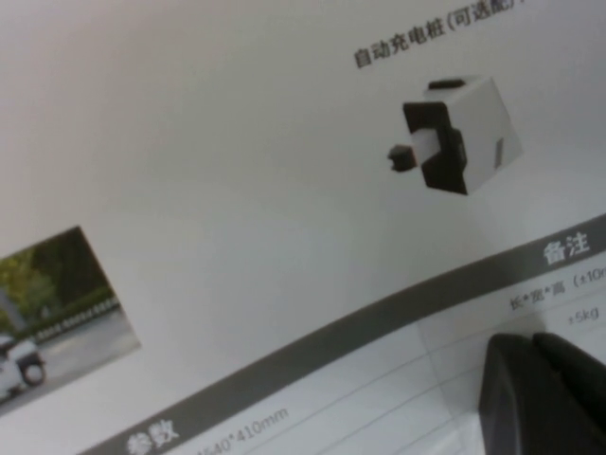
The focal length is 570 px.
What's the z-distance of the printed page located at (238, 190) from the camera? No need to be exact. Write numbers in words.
ten centimetres
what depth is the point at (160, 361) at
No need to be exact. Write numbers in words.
ten centimetres
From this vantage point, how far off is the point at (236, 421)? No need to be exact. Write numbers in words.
eleven centimetres
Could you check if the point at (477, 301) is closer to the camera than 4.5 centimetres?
no
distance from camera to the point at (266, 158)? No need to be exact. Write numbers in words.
ten centimetres
